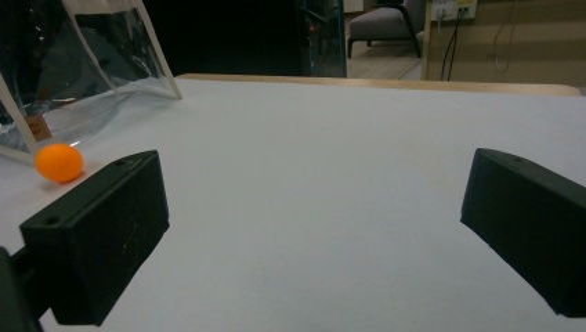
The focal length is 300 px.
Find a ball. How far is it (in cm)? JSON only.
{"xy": [60, 162], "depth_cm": 30.3}
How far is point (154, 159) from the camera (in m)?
0.08
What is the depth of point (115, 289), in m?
0.07
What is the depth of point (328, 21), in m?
1.94
